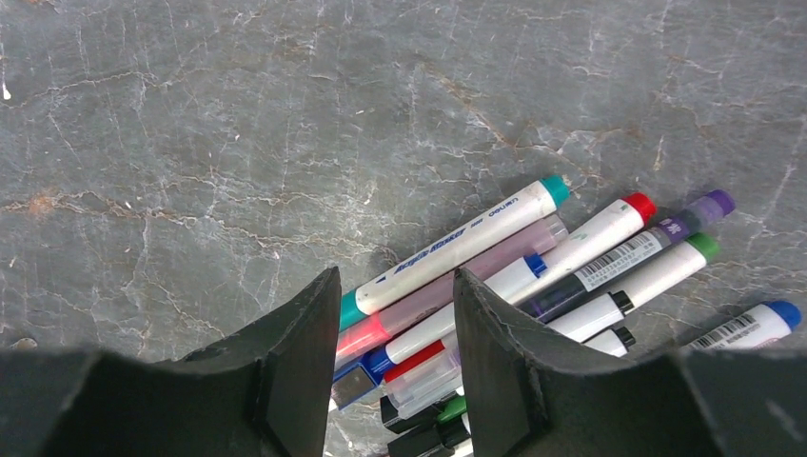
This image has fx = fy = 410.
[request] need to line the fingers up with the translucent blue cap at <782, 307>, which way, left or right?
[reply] Right.
